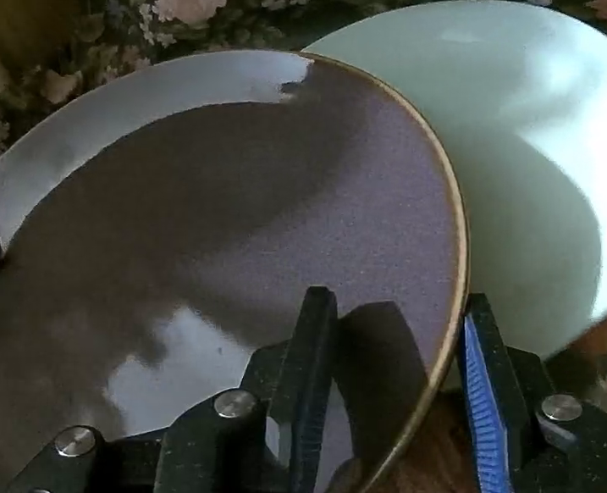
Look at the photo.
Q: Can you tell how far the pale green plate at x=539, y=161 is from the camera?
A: ~17.8 cm
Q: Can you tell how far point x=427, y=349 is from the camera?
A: ~11.1 cm
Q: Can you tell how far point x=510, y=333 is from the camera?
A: ~14.2 cm
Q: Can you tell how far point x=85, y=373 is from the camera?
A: ~15.5 cm
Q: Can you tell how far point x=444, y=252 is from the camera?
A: ~12.1 cm
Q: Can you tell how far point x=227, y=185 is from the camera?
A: ~17.5 cm
